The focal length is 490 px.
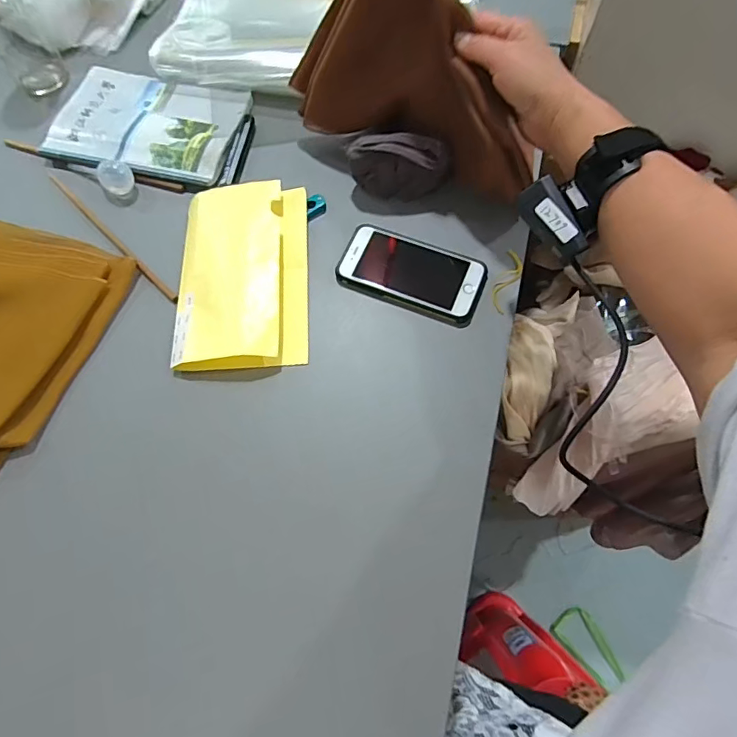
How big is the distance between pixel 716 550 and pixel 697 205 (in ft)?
0.661

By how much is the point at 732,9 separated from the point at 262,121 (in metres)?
0.512

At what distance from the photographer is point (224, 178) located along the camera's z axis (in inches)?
20.78

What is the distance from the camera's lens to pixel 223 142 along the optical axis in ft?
1.774

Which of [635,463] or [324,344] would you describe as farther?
[635,463]

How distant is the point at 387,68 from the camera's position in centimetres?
46.2

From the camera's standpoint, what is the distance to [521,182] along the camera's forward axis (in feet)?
1.432

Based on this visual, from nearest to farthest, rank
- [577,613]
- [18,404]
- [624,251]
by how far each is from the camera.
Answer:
[624,251] < [18,404] < [577,613]

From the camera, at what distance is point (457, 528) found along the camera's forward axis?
0.402 m

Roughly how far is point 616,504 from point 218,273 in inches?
27.39

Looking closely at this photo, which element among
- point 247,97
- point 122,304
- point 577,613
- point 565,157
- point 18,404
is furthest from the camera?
point 577,613

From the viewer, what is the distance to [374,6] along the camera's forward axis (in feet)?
1.370

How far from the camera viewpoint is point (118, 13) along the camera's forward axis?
2.055ft

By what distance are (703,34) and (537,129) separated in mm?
326

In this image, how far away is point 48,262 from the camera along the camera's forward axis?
0.503m

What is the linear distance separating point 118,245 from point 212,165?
0.436 ft

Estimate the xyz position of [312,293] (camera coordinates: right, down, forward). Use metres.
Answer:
(-0.056, -0.075, 0.484)

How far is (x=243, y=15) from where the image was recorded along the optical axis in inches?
25.60

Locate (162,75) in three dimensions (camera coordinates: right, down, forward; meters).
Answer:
(-0.243, -0.347, 0.574)

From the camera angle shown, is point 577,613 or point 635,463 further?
point 577,613

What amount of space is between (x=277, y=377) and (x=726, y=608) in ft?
1.176

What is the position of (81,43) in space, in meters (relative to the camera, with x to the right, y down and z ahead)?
(-0.366, -0.414, 0.619)

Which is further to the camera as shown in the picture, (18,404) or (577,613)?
(577,613)
